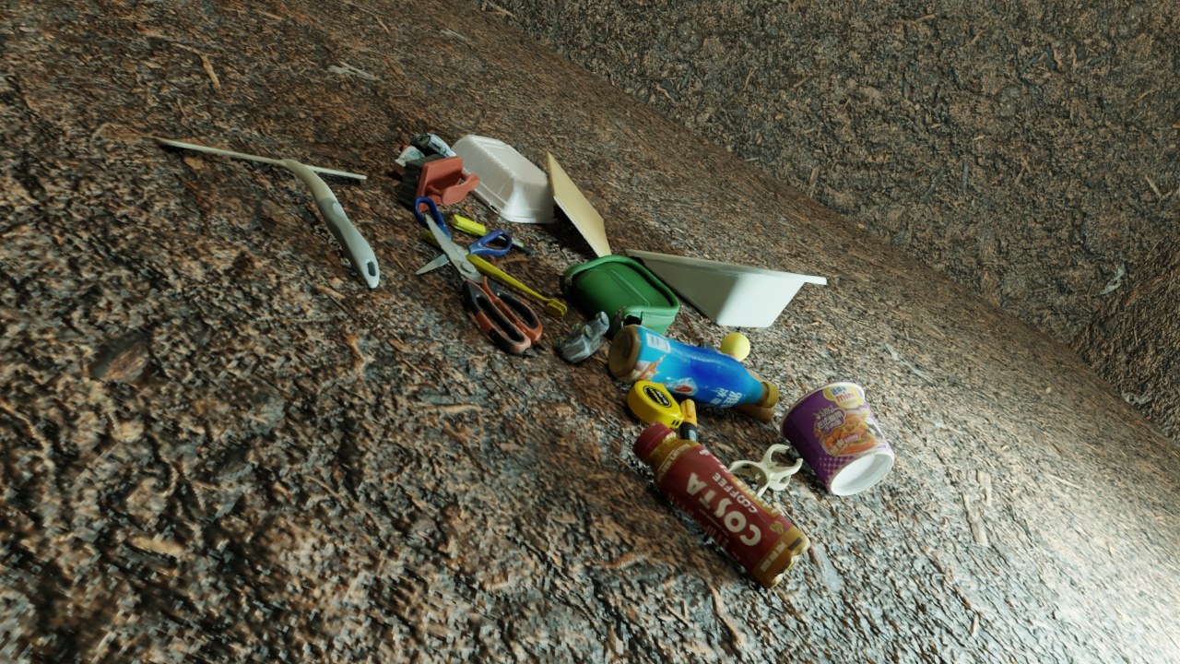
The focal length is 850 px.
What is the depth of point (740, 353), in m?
1.054
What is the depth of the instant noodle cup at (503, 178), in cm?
126.2
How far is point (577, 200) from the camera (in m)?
1.278
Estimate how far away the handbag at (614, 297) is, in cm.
105.6
